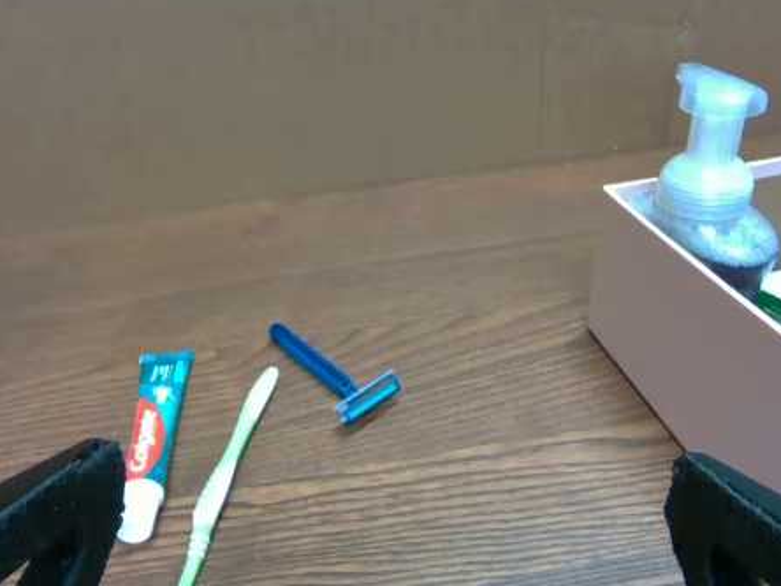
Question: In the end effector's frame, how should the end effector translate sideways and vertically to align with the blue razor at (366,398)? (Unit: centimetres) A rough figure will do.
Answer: left by 1 / down by 14

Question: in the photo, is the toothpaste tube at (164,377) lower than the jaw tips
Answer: no

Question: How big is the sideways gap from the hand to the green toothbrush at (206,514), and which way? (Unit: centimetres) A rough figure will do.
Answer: left by 9

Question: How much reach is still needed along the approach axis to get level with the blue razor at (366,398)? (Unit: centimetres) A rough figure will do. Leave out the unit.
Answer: 19

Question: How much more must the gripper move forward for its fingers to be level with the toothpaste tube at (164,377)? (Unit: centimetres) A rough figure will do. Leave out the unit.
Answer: 22

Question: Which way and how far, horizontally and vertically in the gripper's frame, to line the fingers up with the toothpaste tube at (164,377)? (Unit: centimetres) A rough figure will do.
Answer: left by 14 / down by 14

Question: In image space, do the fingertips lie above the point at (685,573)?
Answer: yes

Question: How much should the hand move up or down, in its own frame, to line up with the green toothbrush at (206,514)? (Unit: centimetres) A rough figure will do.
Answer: down by 16

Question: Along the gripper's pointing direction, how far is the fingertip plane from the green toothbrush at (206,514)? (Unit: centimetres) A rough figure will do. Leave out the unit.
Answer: 13

